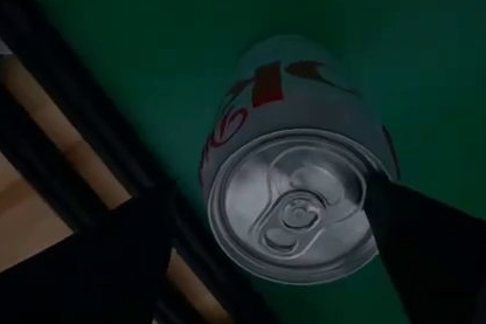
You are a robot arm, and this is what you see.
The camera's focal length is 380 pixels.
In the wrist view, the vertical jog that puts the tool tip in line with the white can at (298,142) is 18 mm up.
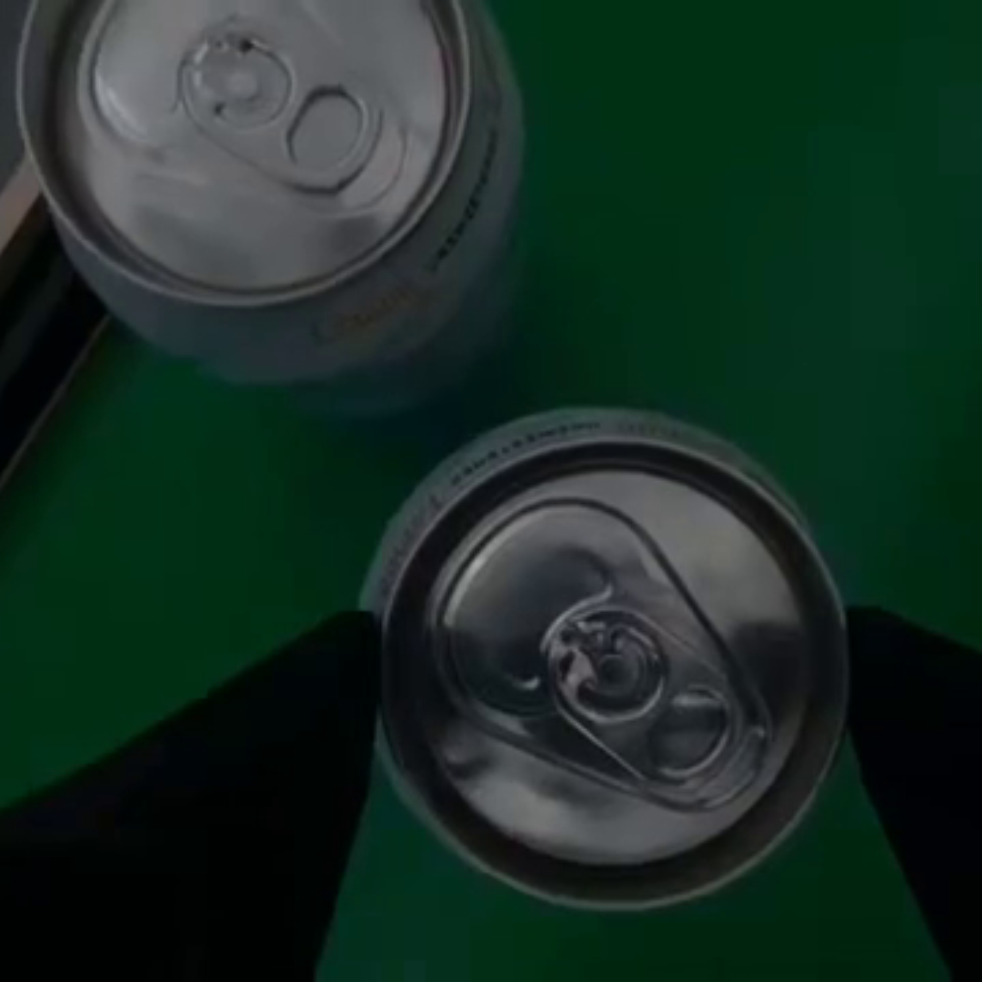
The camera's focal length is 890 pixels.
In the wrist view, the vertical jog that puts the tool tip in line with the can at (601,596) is 10 mm up.
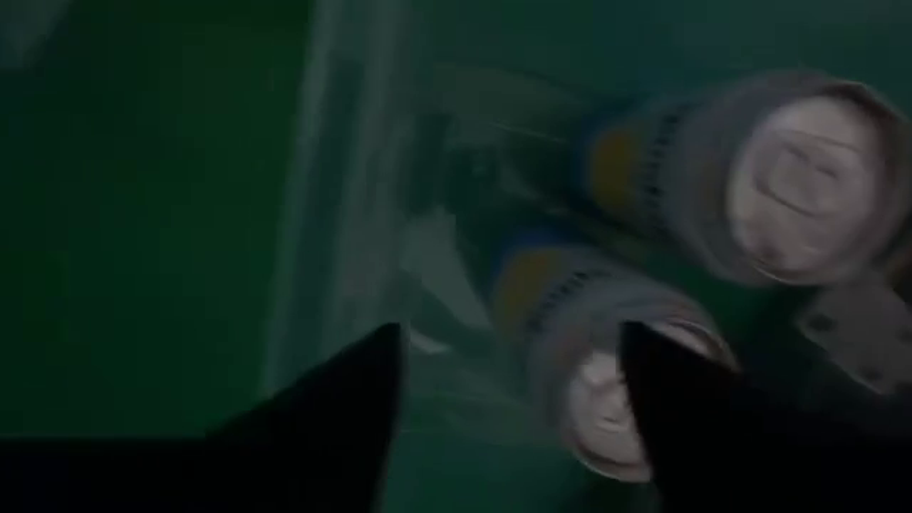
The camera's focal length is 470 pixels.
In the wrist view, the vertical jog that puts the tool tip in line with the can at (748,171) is 34 mm up.
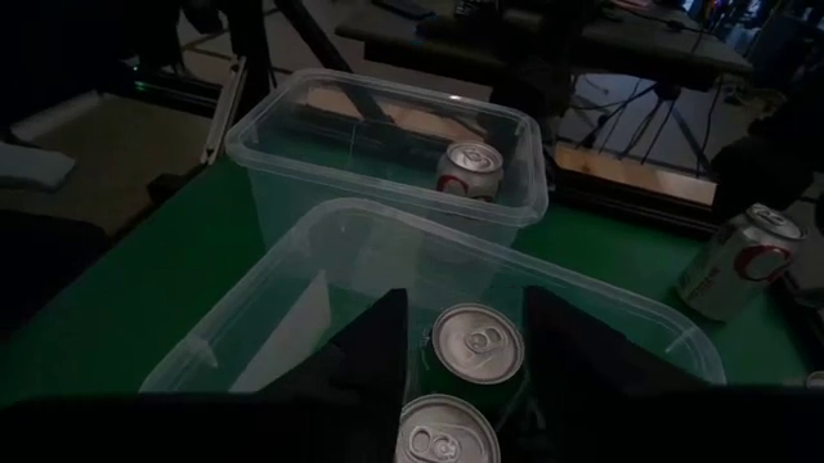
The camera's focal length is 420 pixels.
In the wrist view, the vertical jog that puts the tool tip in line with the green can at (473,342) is 90 mm down.
